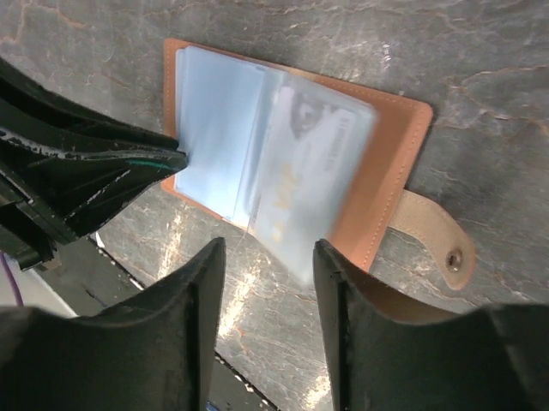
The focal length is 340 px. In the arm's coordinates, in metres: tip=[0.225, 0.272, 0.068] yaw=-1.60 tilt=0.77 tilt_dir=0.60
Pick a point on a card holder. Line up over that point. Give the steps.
Card holder: pixel (378, 203)
Spot straight below the gripper: (308, 217)
Gap right in the picture ≈ 0.037 m
Gap up in the picture ≈ 0.012 m
Picture right, in the arm's axes = (cos(yaw), sin(yaw)) = (cos(-1.60), sin(-1.60)) = (-0.029, -1.000)
Picture up, in the arm's axes = (-sin(yaw), cos(yaw)) = (1.000, -0.029)
Move = gap right * picture right + gap up * picture up = 0.037 * (-0.029, -1.000) + 0.012 * (1.000, -0.029) = (0.011, -0.037) m
Target = tip + move = (0.225, 0.272) + (0.011, -0.037) = (0.236, 0.235) m
Length of the move = sqrt(0.011^2 + (-0.037)^2) = 0.039 m
Lined up before moving (within 0.02 m)? 0.039 >= 0.02, so no
